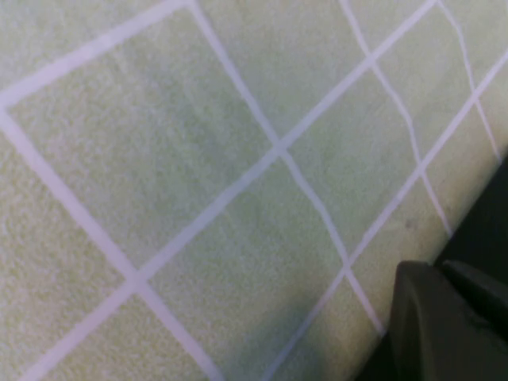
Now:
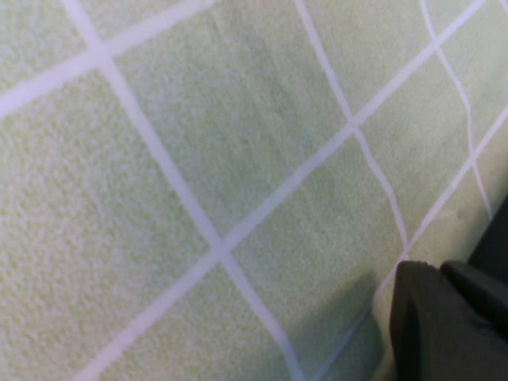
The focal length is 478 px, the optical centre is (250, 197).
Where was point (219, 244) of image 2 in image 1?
[134, 276]
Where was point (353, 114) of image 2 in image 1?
[279, 138]
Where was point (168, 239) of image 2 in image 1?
[77, 275]
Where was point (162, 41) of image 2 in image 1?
[61, 87]
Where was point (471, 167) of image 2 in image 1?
[420, 177]
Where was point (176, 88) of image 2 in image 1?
[79, 130]
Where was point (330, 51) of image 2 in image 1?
[249, 79]
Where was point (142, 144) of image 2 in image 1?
[44, 187]
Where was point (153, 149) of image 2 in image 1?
[56, 190]
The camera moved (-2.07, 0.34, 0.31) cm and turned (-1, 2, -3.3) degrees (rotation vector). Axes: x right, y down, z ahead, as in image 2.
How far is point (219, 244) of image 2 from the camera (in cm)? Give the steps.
In image 1: (134, 276)
Lens distortion: small
Corrected for the turn = (134, 276) rotated by (1, -2, 3.3) degrees = (112, 261)
Parallax in x = 112 − 219 = -107 px
Pixels from centre = 112 − 250 = -138 px
Depth = (focal length × move right − pixels from centre × move ahead) ÷ parallax = (478 × (-2.07) − (-138) × 0.31) ÷ (-107) = (-989.46 − (-42.78)) ÷ (-107) = -946.68 ÷ (-107) = 8.8 cm
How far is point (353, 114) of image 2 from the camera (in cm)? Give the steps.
In image 1: (279, 138)
Lens distortion: small
Corrected for the turn = (279, 138) rotated by (1, -2, 3.3) degrees = (266, 131)
Parallax in x = 266 − 353 = -87 px
Pixels from centre = 266 − 250 = 16 px
Depth = (focal length × move right − pixels from centre × move ahead) ÷ parallax = (478 × (-2.07) − 16 × 0.31) ÷ (-87) = (-989.46 − 4.96) ÷ (-87) = -994.42 ÷ (-87) = 11.4 cm
